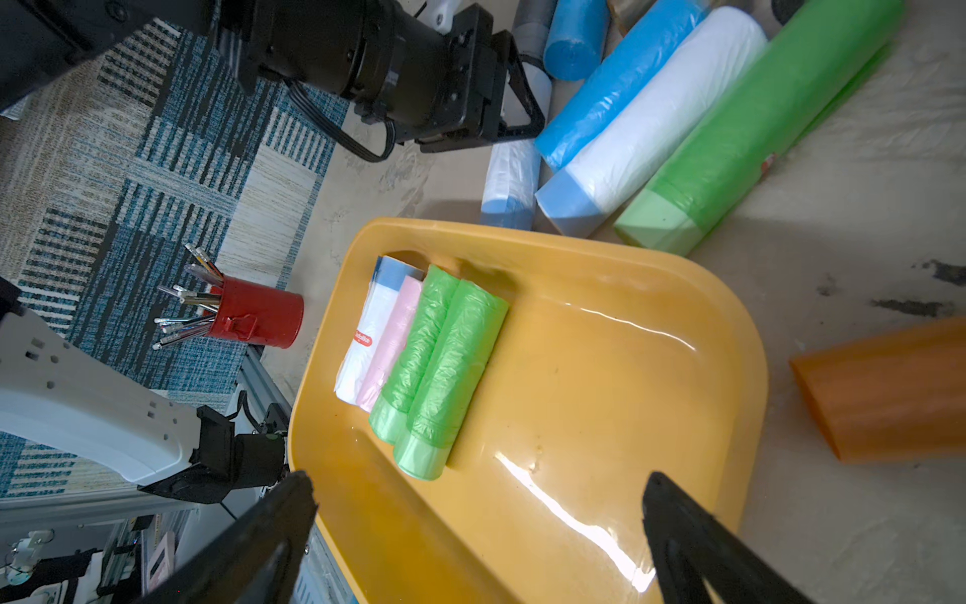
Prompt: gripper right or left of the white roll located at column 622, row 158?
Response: left

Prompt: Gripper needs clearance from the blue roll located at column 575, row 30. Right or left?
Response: left

